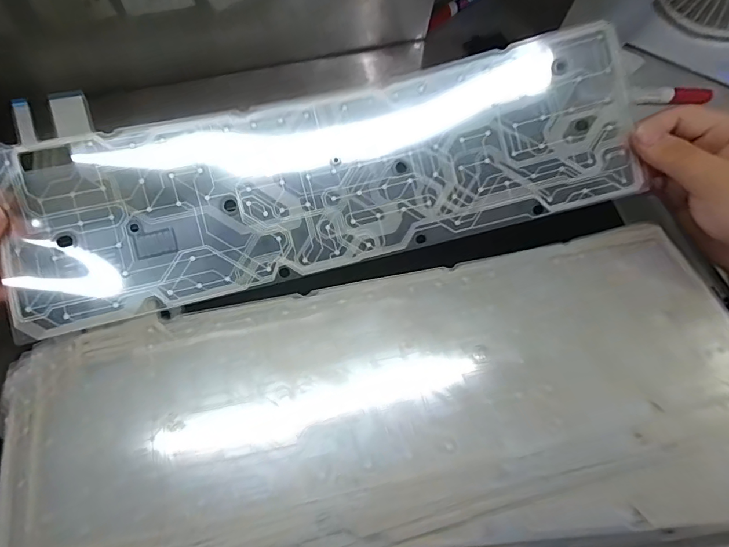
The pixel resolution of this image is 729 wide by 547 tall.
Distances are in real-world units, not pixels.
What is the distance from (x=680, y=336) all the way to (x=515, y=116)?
0.18 meters

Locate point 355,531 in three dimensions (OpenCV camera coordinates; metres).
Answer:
(-0.006, 0.138, 0.228)

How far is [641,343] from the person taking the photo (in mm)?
288

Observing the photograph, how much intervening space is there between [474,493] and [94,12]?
472 millimetres

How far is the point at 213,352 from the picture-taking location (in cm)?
26.0

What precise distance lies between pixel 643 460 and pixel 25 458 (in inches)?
13.91

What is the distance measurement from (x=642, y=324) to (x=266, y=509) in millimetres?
261

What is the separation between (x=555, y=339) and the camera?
28.3cm

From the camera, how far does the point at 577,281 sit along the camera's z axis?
0.997 ft

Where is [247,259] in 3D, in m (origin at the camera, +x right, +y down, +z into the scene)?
(-0.082, -0.009, 0.290)

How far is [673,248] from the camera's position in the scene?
324 mm

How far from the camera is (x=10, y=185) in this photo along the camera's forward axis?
25.0 centimetres

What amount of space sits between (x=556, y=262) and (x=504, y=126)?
10.3 centimetres

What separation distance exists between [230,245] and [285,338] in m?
0.08

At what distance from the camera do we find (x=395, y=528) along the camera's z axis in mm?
232

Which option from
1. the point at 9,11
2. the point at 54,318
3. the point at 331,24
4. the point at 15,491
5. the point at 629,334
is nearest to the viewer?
the point at 15,491

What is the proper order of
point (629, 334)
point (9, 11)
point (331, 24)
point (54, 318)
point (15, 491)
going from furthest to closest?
1. point (331, 24)
2. point (9, 11)
3. point (629, 334)
4. point (54, 318)
5. point (15, 491)

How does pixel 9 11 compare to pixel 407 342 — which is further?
pixel 9 11

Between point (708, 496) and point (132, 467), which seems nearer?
point (132, 467)

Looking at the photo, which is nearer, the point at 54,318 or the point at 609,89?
the point at 54,318

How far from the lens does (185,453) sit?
233 mm

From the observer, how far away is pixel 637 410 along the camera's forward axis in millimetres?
267

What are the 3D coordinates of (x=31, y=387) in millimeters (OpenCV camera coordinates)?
(-202, 69, 242)
